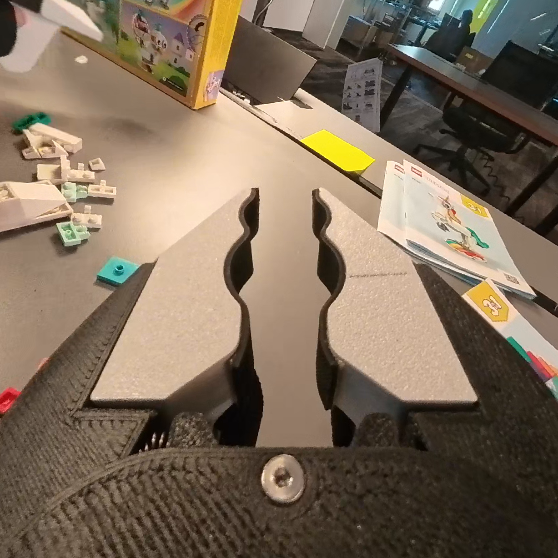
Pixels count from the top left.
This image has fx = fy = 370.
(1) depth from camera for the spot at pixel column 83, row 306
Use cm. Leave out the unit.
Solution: 18.4
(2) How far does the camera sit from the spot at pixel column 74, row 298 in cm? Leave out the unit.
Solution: 18.5
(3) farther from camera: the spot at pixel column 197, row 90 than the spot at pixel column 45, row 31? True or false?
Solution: true
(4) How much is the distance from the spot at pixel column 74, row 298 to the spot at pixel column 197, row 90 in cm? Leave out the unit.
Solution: 25.9
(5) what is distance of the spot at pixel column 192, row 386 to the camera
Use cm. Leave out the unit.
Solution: 7.0
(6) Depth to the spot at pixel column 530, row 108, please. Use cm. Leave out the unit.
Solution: 207.3
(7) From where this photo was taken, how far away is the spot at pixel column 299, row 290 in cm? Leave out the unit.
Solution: 24.3
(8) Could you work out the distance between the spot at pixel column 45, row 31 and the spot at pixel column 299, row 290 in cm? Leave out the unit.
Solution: 24.7
